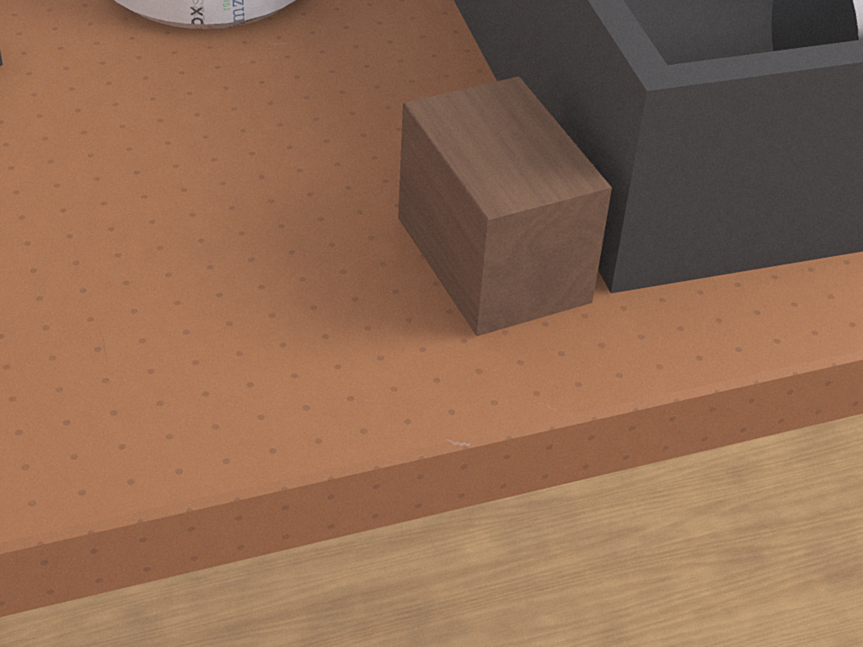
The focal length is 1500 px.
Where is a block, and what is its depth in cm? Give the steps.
Location: (501, 204)
Edges: (471, 87), (538, 318)
Apparent span = √((538 - 471)² + (318 - 87)²) = 241 px
Real span ≈ 7.2 cm
Depth = focal length × real span / apparent span = 1500 × 7.2 / 241 = 44.8 cm
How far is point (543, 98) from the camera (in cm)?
49.0
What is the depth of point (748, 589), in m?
1.527
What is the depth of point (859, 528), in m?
1.590
